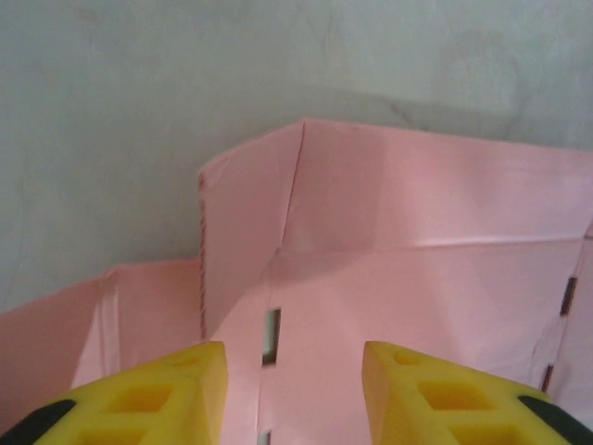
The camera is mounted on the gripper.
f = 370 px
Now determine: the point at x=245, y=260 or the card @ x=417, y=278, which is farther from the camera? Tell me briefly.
As for the point at x=245, y=260 and the card @ x=417, y=278, the farther away is the card @ x=417, y=278.
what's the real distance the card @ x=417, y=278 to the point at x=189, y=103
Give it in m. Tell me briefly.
Straight-line distance, the card @ x=417, y=278 to the point at x=189, y=103: 0.097 m.
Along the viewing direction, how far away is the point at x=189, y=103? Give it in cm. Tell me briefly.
From where the picture was taken, the point at x=189, y=103 is about 9.2 cm away.
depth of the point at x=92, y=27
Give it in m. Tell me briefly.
The point at x=92, y=27 has a depth from the camera of 0.081 m.
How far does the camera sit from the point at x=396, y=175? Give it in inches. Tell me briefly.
From the viewpoint of this photo, the point at x=396, y=175 is 4.7 in away.
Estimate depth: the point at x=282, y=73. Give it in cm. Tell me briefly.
Seen from the camera, the point at x=282, y=73 lies at a depth of 9.9 cm.
